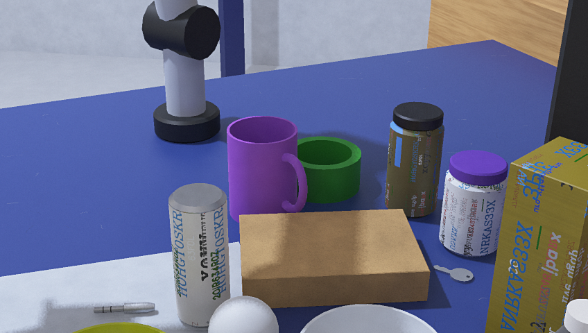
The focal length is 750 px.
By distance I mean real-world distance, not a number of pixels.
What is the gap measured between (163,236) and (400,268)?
0.285 meters

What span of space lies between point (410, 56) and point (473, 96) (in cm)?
23.2

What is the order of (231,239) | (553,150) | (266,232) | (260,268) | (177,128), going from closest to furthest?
1. (553,150)
2. (260,268)
3. (266,232)
4. (231,239)
5. (177,128)

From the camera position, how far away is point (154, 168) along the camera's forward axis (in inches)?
40.48

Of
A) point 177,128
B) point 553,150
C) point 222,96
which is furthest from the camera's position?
point 222,96

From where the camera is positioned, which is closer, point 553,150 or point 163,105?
point 553,150

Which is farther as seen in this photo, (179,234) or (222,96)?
(222,96)

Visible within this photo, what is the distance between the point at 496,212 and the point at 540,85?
0.601m

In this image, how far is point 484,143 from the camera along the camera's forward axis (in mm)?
1110

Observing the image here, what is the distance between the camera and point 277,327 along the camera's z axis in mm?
659

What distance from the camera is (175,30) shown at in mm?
1028

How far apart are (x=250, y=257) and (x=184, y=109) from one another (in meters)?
0.395

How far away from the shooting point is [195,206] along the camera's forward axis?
0.662m

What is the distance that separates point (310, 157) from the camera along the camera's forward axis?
1008 millimetres

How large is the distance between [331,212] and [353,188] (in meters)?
0.117

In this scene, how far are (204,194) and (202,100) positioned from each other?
0.446 m

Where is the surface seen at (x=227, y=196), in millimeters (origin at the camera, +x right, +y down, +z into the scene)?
(-85, 39, 957)

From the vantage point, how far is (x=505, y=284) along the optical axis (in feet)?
2.038

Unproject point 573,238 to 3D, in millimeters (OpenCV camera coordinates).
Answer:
(210, 54, 560)

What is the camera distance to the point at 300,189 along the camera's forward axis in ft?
2.772

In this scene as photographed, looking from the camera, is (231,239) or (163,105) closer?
(231,239)

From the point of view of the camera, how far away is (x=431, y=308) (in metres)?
0.752

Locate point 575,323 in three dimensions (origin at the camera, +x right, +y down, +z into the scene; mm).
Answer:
(196, 109, 519)
